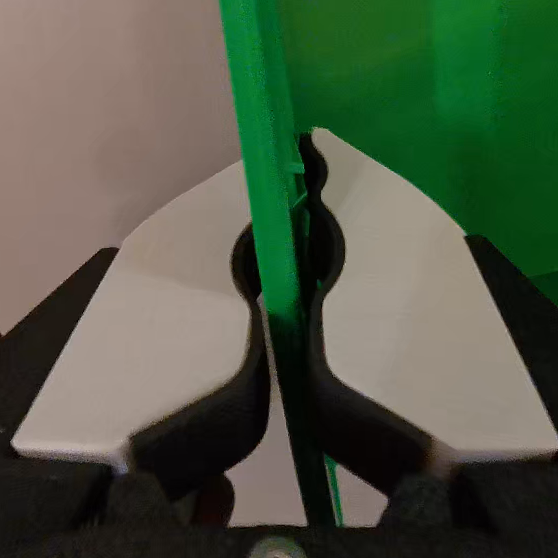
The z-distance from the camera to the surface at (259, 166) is 8.4 cm.
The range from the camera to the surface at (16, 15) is 15.1 cm.
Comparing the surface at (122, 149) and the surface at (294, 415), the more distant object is the surface at (122, 149).
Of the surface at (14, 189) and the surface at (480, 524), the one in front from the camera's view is the surface at (480, 524).
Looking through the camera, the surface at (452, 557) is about 5.5 cm away.
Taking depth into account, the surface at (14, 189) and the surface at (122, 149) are 3.7 cm apart.
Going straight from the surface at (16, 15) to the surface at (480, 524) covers 16.7 cm.
